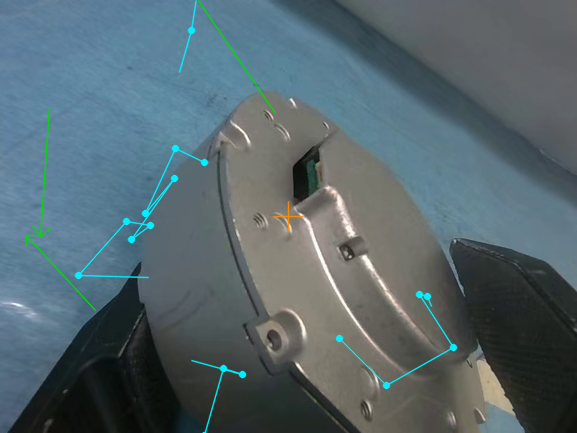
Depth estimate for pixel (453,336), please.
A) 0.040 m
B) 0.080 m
B)
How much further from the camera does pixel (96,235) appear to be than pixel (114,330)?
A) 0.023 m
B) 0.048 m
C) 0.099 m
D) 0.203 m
B)
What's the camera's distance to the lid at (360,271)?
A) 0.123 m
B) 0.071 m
B)
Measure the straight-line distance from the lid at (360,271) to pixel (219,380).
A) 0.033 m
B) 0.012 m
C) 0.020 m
A)
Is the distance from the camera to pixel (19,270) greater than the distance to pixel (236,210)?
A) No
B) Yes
B)
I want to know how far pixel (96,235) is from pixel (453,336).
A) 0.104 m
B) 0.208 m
A)
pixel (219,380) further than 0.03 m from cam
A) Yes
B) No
A)
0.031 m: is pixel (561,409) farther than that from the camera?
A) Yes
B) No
A)
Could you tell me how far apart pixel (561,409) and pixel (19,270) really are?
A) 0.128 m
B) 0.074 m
A)
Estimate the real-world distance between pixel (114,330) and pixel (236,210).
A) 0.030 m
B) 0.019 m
A)
